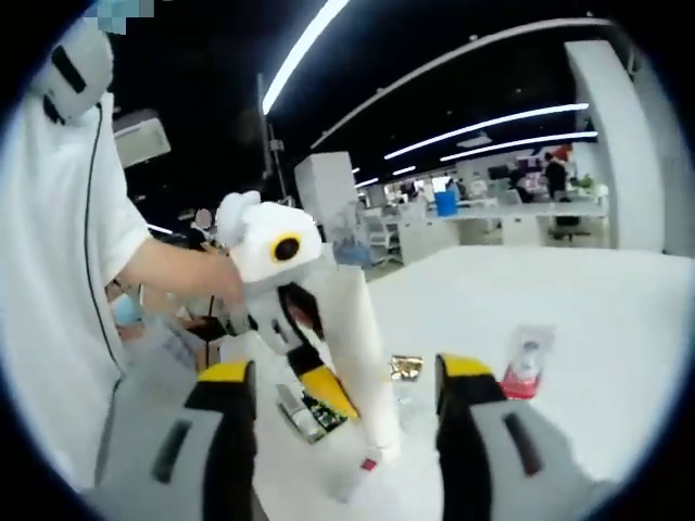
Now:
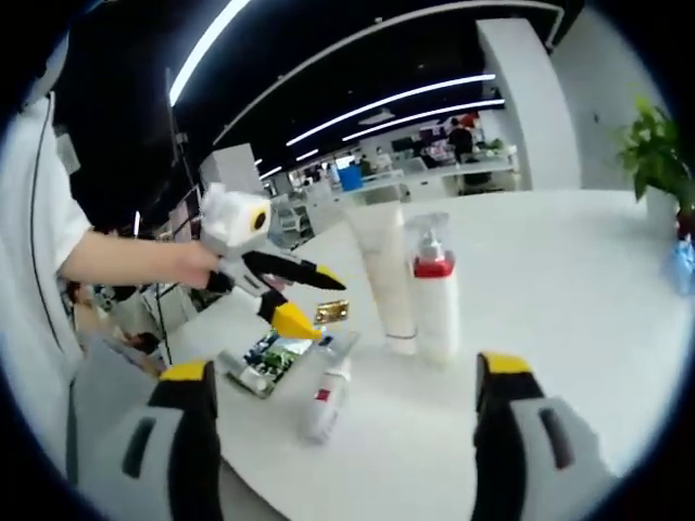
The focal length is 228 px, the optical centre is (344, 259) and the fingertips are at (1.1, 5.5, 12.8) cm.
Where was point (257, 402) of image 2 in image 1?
[305, 445]
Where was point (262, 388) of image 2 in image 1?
[312, 432]
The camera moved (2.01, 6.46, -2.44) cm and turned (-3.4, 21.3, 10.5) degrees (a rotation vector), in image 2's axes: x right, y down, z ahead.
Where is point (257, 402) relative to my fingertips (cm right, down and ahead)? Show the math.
Match in image 1: (305, 445)
Lens distortion: too large to triangulate
Depth by eye ≈ 24.5 cm
Right of the camera ≈ -11.7 cm
Down from the camera ≈ 19.3 cm
From the fingertips = (right, down, depth) − fingertips = (-11.7, 19.3, 24.5) − (1.1, 5.5, 12.8) = (-12.8, 13.8, 11.7) cm
If I closed now, would that point be between the fingertips? no
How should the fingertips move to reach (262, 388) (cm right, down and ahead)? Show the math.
Match in image 1: (312, 432)
Lens distortion: too large to triangulate
Depth by eye ≈ 24.9 cm
Right of the camera ≈ -10.8 cm
Down from the camera ≈ 16.9 cm
From the fingertips = (right, down, depth) − fingertips = (-10.8, 16.9, 24.9) − (1.1, 5.5, 12.8) = (-11.9, 11.4, 12.1) cm
If I closed now, would that point be between the fingertips? no
